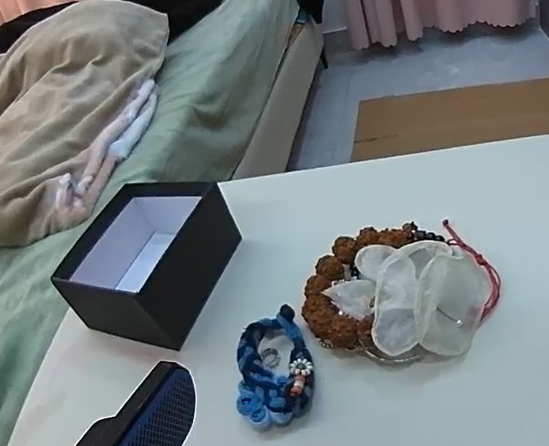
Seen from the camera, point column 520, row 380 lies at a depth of 9 in.
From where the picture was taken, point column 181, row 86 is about 31 in away.
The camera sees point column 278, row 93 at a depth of 44 in.
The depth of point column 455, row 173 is 15 in.
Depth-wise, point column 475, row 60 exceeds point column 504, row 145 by 44 in.
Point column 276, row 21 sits 45 in from the camera.
